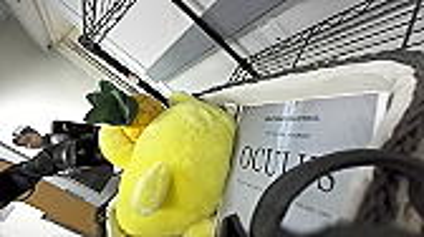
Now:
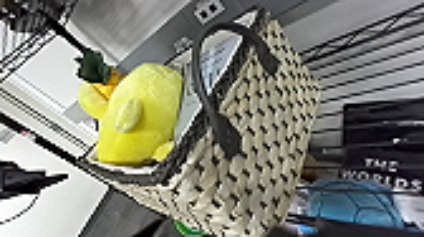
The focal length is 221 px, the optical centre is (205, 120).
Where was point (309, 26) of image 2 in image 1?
out of view
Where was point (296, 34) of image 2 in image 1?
out of view
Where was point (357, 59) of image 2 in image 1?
out of view
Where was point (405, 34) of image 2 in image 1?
out of view
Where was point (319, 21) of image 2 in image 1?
out of view
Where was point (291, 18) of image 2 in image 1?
out of view
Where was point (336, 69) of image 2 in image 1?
out of view
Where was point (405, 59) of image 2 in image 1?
out of view
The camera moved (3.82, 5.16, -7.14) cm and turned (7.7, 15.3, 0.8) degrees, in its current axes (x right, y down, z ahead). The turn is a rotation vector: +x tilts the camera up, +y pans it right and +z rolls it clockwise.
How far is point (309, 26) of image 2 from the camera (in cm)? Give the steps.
Same point in image 1: out of view, so can't triangulate
Estimated depth ≈ 46.6 cm
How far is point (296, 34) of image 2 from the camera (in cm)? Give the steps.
Same point in image 1: out of view, so can't triangulate
Estimated depth ≈ 49.0 cm
